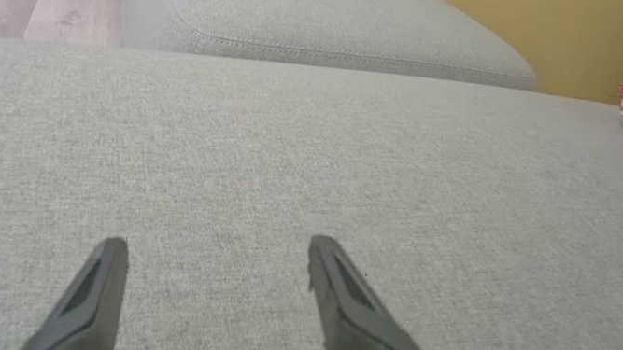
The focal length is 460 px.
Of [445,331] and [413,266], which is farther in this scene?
[413,266]

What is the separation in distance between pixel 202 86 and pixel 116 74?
5.4 cm

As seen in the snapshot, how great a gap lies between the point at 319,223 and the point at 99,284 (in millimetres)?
125

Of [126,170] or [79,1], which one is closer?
[126,170]

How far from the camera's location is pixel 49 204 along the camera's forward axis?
15.8 centimetres

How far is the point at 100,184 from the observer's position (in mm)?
176

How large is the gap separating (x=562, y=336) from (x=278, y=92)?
0.200 meters

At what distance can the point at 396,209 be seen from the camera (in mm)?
222

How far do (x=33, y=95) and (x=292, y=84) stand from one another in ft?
0.561

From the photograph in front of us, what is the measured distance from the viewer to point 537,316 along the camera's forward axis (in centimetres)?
19.2

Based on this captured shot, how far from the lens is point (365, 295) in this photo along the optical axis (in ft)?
0.287

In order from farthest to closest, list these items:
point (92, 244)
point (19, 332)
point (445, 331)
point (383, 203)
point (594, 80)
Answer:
point (594, 80), point (383, 203), point (445, 331), point (92, 244), point (19, 332)

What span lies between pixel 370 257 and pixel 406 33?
0.514 m

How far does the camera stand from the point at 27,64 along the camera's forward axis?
10.01 inches

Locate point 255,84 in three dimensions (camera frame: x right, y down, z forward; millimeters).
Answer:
(-37, -60, 306)

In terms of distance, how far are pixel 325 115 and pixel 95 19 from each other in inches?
51.61

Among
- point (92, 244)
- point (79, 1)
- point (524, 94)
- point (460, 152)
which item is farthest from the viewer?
point (79, 1)

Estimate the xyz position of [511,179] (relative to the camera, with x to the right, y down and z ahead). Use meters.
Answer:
(0.109, 0.004, 0.280)

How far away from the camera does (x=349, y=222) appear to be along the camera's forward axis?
0.666 feet

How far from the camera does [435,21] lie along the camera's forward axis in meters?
0.706

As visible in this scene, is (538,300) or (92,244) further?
(538,300)

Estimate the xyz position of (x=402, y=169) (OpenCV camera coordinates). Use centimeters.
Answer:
(4.6, -0.2, 25.4)

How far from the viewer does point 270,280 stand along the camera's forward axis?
0.163 m
